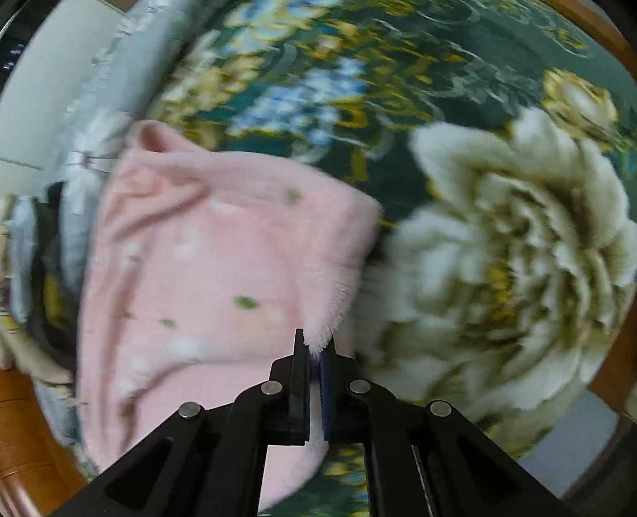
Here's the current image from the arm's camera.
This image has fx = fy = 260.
The actual distance between pixel (522,305) and pixel (292,147) is close to 0.207 meters.
A straight line from pixel (316,58) to pixel (441,298) would be 0.241 meters long.
The direct distance between pixel (281,122) and pixel (514,283) works out to 0.222 meters.
From the camera's viewpoint, the farther of pixel (316,58) and pixel (514,283) is pixel (316,58).
